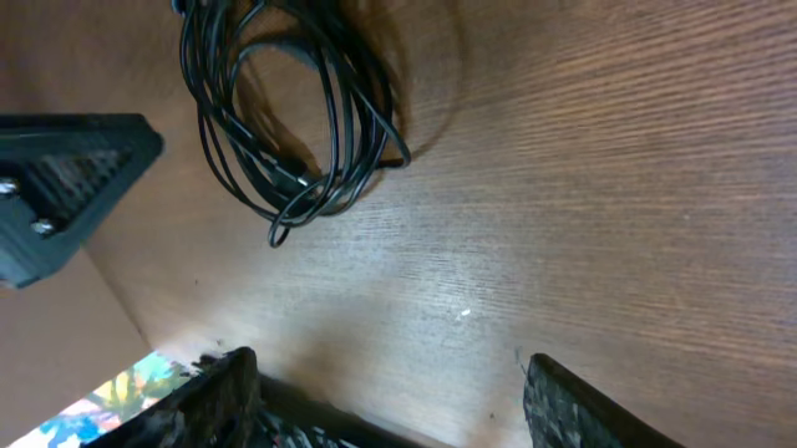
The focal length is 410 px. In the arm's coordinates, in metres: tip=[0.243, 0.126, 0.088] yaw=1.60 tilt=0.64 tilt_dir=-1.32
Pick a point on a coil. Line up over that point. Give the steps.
Coil: pixel (299, 112)
Where the gripper would land: (541, 205)
Gap right in the picture ≈ -0.140 m
Gap up in the picture ≈ 0.012 m
Picture right, in the arm's axes = (cos(yaw), sin(yaw)) = (cos(1.60), sin(1.60)) = (-0.029, 1.000)
Picture up, in the arm's axes = (-sin(yaw), cos(yaw)) = (-1.000, -0.029)
Move = gap right × picture right + gap up × picture up = -0.140 × (-0.029, 1.000) + 0.012 × (-1.000, -0.029) = (-0.008, -0.140) m
New position = tip + move = (0.243, 0.126) + (-0.008, -0.140) = (0.235, -0.014) m
Length of the move = √((-0.008)² + (-0.140)²) = 0.140 m
Lined up already (within 0.02 m)? 0.140 ≥ 0.02, so no
